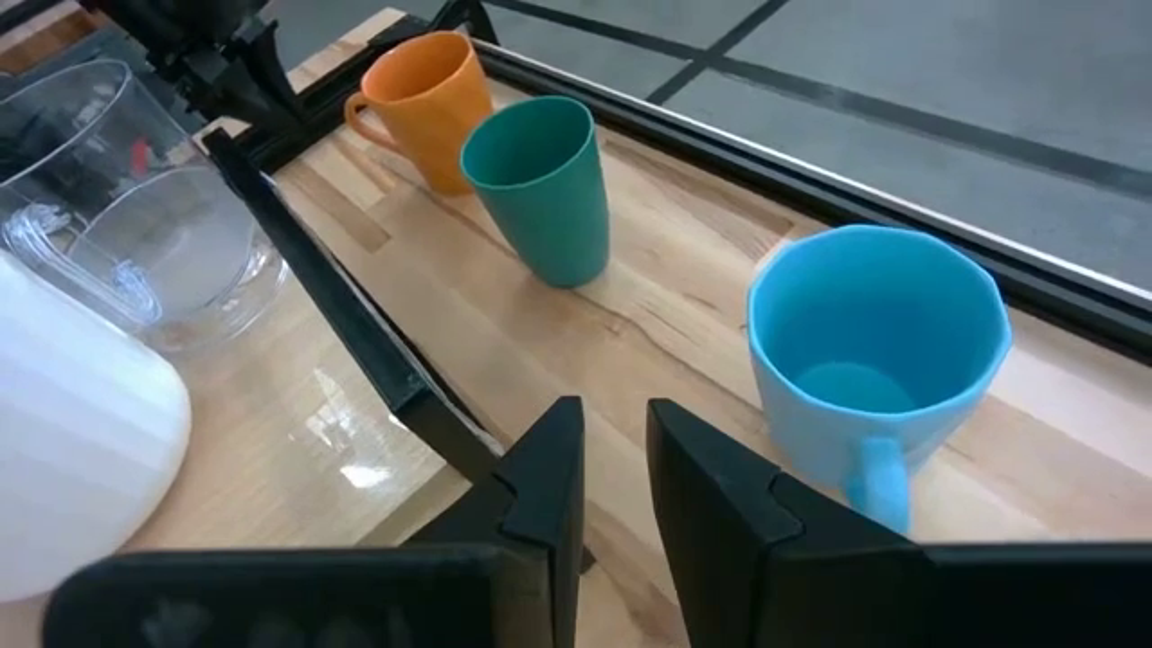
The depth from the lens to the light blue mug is 0.262 m.
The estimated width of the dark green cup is 0.067 m.
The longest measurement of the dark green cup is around 0.112 m.
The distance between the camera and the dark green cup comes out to 0.367 m.
